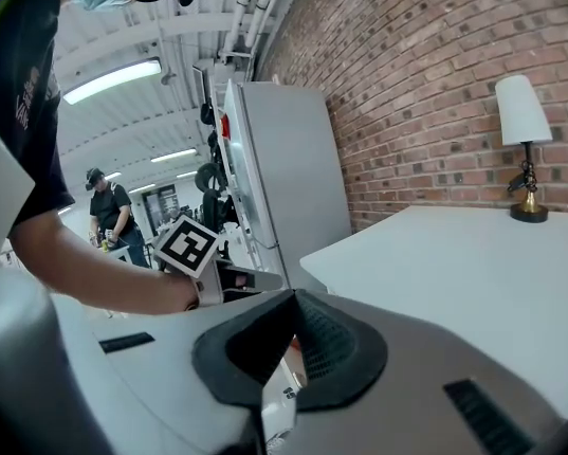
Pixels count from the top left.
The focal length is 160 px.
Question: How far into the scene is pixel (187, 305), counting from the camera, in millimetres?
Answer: 188 mm

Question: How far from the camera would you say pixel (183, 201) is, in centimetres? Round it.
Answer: 436 cm

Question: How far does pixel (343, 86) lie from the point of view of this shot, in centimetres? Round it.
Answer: 68 cm

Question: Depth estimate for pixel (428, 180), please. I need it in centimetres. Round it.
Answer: 50 cm

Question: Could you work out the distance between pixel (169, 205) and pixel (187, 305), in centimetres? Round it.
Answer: 525 cm

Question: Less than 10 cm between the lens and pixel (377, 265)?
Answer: No

